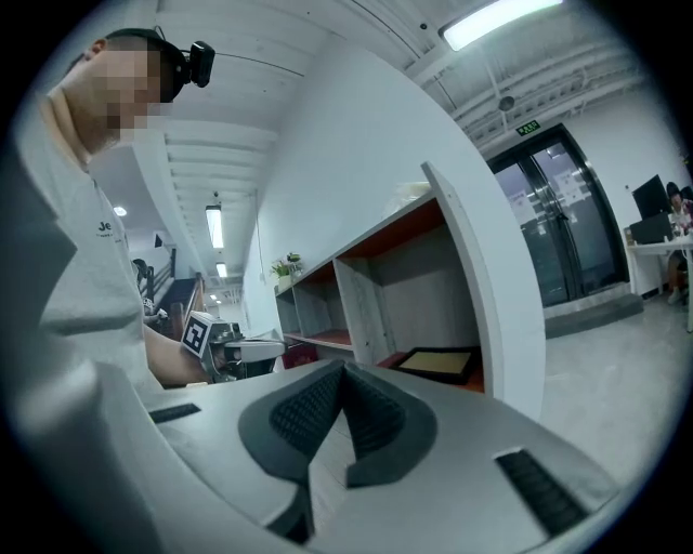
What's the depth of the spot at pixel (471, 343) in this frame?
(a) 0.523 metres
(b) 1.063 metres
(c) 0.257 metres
(c)
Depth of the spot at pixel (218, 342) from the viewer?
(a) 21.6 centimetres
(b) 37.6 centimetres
(a)
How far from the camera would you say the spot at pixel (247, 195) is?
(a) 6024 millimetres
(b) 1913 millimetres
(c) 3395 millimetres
(b)
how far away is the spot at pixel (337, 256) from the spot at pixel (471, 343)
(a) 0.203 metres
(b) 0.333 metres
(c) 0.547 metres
(b)
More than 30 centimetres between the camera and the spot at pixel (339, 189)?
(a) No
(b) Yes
(b)
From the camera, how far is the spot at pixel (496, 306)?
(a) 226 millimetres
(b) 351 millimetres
(a)
